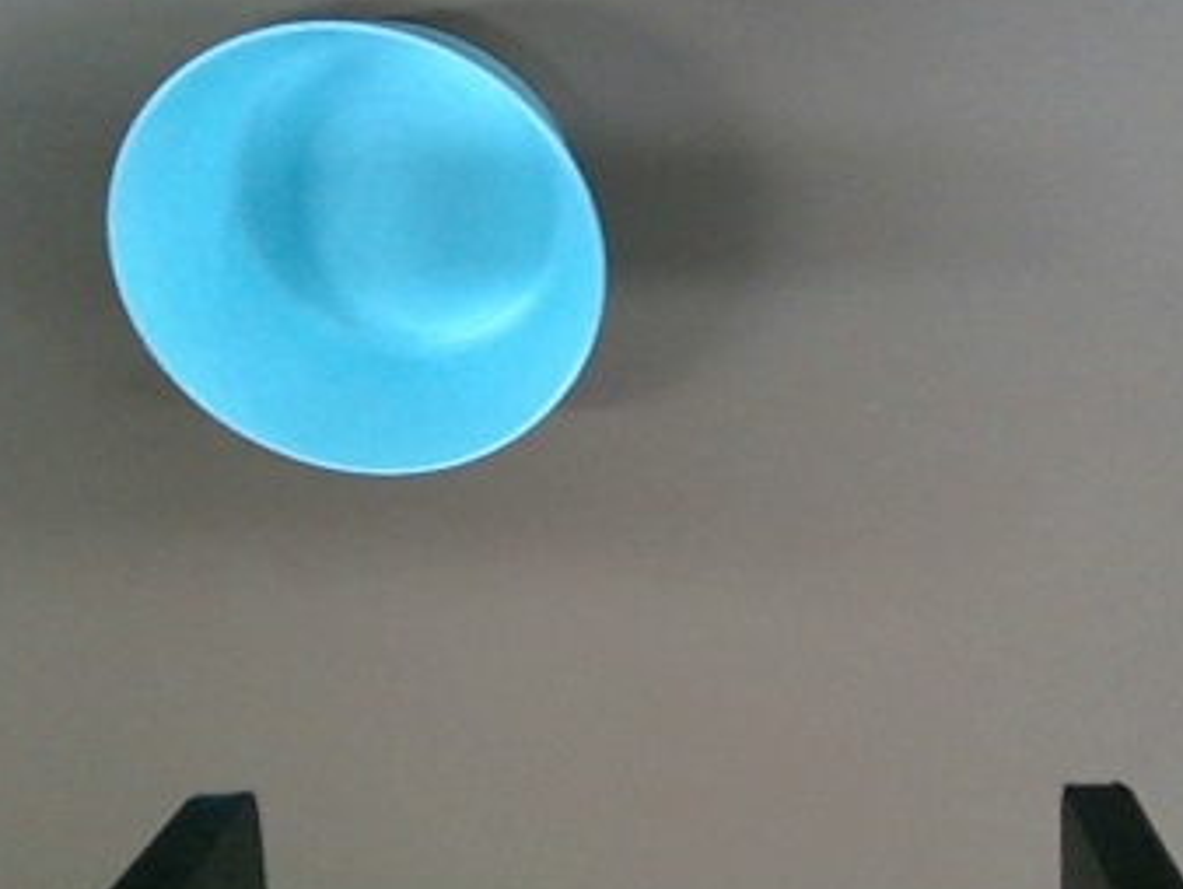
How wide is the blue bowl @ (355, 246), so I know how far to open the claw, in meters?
~0.12 meters.
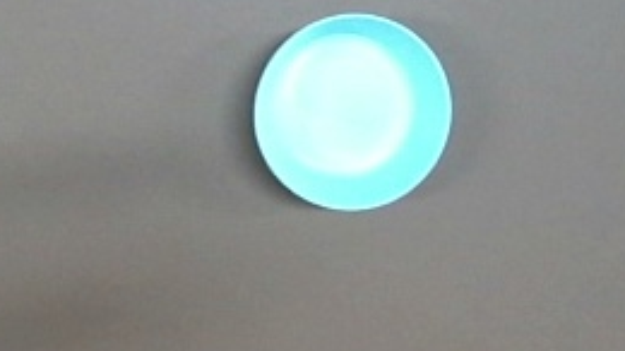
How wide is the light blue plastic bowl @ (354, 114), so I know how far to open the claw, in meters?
~0.12 meters.
